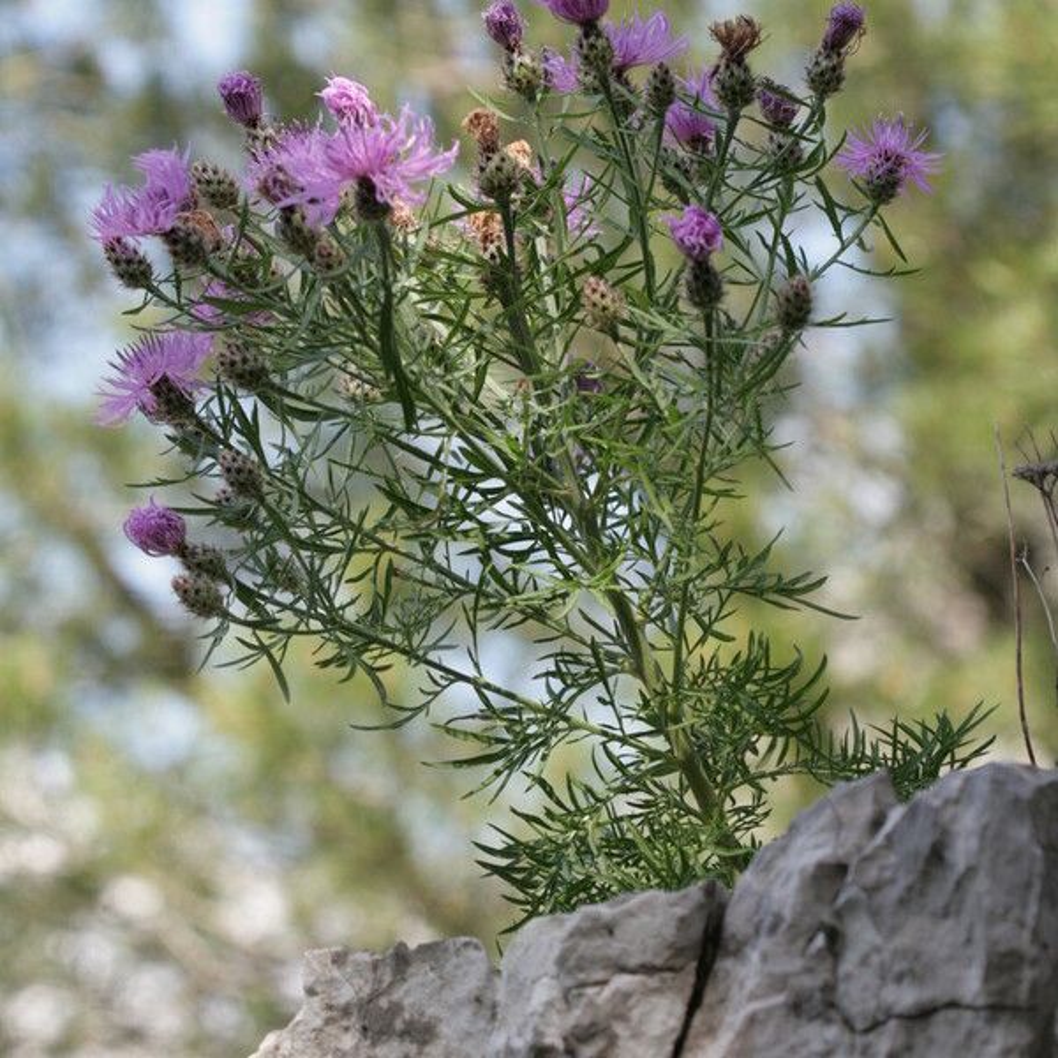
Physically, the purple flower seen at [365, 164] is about forty-five millimetres in length.
